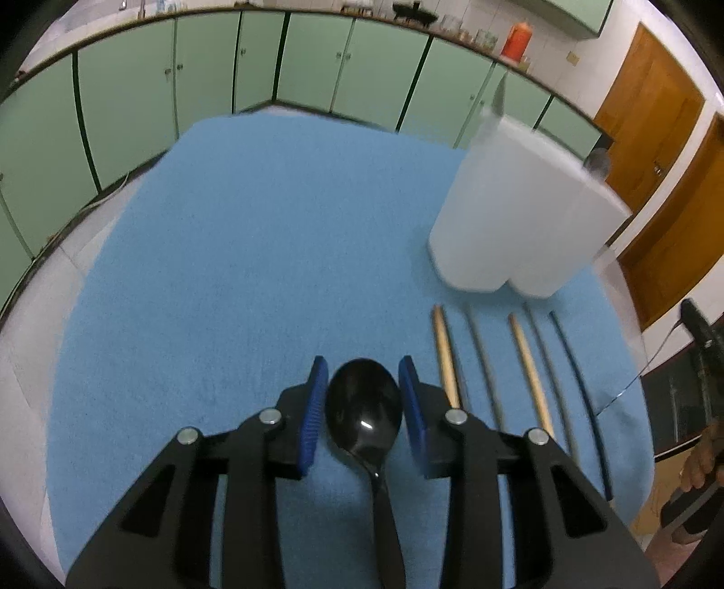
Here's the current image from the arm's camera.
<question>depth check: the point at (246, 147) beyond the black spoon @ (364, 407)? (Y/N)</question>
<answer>Y</answer>
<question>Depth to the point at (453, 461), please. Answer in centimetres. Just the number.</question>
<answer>6.3</answer>
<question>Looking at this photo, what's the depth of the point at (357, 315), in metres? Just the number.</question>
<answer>0.170</answer>
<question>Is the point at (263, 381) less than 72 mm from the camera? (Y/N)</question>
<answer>N</answer>
